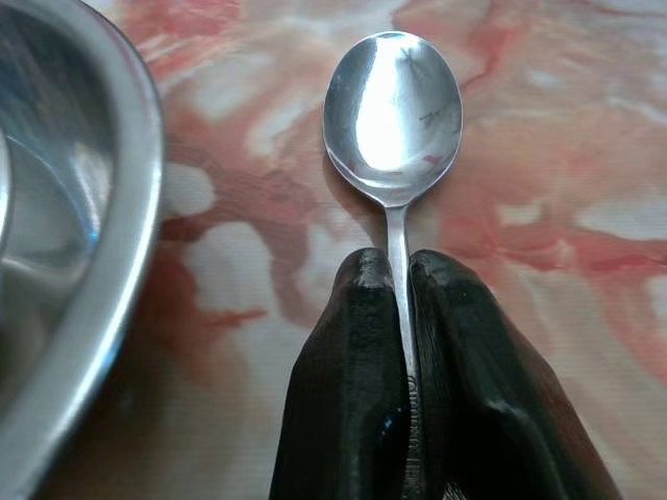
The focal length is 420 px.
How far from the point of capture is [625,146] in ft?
0.436

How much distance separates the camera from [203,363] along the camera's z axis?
3.69 inches

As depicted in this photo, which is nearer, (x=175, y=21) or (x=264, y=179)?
(x=264, y=179)

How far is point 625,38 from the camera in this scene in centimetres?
15.7

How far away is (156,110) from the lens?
75mm

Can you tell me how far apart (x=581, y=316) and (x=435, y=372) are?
0.057 meters

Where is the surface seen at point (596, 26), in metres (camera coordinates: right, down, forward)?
(0.104, -0.084, 0.160)

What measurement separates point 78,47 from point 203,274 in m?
0.056

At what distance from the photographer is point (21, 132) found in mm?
107

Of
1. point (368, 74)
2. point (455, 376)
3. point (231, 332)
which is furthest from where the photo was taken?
point (368, 74)

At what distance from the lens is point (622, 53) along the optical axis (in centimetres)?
15.5

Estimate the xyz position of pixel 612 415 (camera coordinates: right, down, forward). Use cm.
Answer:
(6.2, 3.8, 9.0)

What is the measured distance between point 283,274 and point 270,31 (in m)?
0.107

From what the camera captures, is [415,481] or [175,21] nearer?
[415,481]

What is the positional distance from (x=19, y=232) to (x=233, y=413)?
0.237 feet

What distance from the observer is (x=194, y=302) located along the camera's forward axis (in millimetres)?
102

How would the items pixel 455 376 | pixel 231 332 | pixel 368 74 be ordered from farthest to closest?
pixel 368 74 → pixel 231 332 → pixel 455 376

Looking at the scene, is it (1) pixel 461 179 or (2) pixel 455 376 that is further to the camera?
(1) pixel 461 179

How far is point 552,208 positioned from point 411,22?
92mm

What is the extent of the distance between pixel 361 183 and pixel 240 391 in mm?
64

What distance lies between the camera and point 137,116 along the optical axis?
0.073 m

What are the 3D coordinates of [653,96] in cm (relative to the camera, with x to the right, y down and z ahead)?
(11.4, -5.2, 14.5)

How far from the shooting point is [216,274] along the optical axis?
0.351 feet
